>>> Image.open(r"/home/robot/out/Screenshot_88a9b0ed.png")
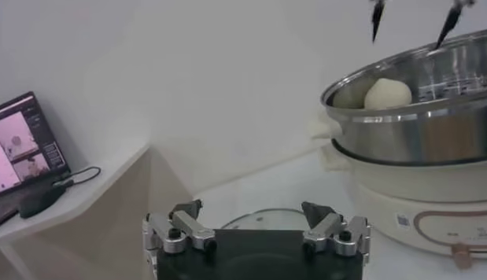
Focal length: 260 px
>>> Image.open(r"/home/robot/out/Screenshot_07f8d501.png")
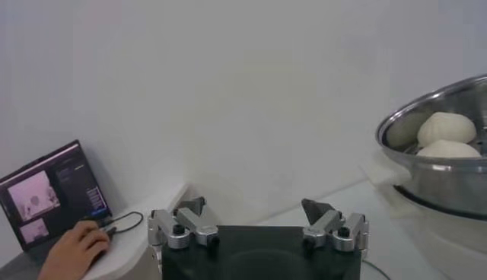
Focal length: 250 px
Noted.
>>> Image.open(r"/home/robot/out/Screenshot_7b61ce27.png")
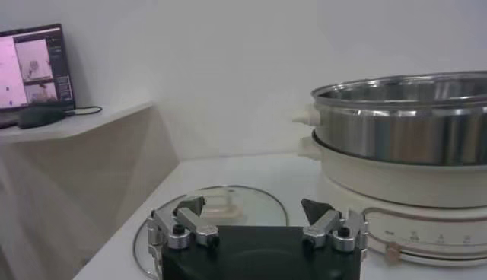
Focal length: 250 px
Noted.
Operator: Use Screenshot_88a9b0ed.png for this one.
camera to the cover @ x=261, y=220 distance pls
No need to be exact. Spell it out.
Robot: five hundred sixty-six millimetres
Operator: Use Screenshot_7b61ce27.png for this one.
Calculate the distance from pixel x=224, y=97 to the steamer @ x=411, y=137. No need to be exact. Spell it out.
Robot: five hundred sixty millimetres
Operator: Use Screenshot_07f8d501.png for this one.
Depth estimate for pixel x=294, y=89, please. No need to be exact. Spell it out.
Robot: six hundred sixty-three millimetres
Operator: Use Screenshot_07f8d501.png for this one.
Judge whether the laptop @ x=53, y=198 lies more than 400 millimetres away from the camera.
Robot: yes
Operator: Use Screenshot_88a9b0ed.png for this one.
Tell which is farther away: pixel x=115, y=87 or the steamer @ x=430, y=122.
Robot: pixel x=115, y=87
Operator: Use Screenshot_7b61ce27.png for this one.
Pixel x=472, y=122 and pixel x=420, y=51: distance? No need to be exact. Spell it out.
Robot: four hundred ninety-nine millimetres
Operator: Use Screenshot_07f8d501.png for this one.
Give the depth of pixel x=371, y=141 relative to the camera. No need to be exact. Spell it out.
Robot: six hundred seventy-five millimetres
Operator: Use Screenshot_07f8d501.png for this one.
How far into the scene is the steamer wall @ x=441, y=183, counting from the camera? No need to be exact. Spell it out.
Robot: two hundred eighty-four millimetres
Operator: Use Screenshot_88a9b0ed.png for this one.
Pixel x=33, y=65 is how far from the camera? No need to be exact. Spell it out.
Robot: seven hundred sixteen millimetres
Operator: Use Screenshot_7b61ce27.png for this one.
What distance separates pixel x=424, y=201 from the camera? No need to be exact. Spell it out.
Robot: three hundred five millimetres
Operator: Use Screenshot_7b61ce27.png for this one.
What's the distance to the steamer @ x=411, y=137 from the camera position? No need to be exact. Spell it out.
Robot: two hundred eighty-three millimetres
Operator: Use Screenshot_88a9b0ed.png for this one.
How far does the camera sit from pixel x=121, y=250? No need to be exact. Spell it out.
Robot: nine hundred three millimetres
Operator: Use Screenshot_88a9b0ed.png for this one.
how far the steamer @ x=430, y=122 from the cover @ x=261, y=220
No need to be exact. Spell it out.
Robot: three hundred eighty-nine millimetres
